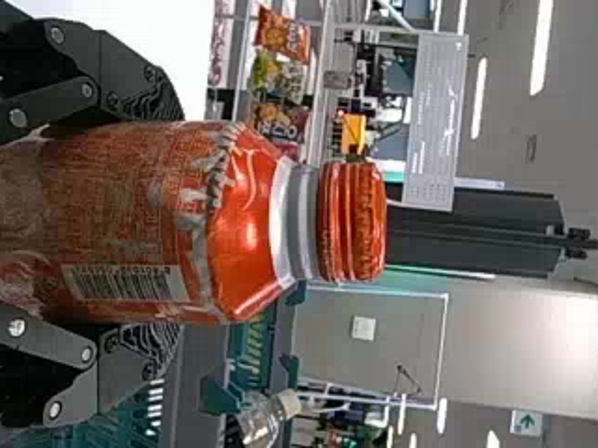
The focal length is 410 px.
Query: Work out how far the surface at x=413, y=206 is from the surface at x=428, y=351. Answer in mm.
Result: 1112 mm
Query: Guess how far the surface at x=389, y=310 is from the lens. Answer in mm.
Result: 2295 mm
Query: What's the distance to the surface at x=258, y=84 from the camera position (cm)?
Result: 154.7 cm
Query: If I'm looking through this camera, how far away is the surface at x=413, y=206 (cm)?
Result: 154.8 cm
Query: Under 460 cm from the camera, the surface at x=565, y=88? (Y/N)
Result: Y
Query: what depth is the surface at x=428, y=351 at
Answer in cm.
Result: 225.9 cm
